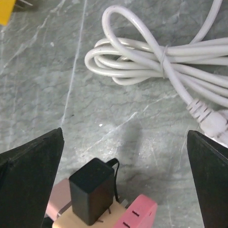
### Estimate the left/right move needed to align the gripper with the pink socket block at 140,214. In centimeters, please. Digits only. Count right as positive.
1

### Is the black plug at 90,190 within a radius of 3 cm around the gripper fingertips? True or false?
False.

